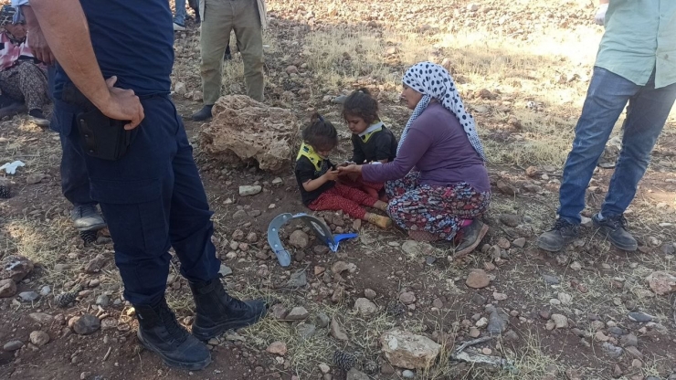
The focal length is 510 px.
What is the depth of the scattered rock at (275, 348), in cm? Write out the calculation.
Edges: (266, 349), (287, 349)
Real size: about 10.2 cm
Apparent size = 287 - 266 = 21 px
Depth = focal length * real size / apparent size = 510 * 10.2 / 21 = 247.7 cm
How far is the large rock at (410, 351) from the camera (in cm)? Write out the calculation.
Edges: (379, 338), (438, 355)
Real size: about 29.2 cm
Apparent size = sqrt((438 - 379)^2 + (355 - 338)^2) = 61 px
Depth = focal length * real size / apparent size = 510 * 29.2 / 61 = 244.1 cm
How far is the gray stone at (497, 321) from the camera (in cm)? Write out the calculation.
Edges: (496, 308), (496, 334)
Real size: about 14.1 cm
Apparent size = 334 - 308 = 26 px
Depth = focal length * real size / apparent size = 510 * 14.1 / 26 = 276.6 cm
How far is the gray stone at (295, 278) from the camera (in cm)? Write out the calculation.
Edges: (286, 282), (307, 282)
Real size: about 11.9 cm
Apparent size = 307 - 286 = 21 px
Depth = focal length * real size / apparent size = 510 * 11.9 / 21 = 289.0 cm
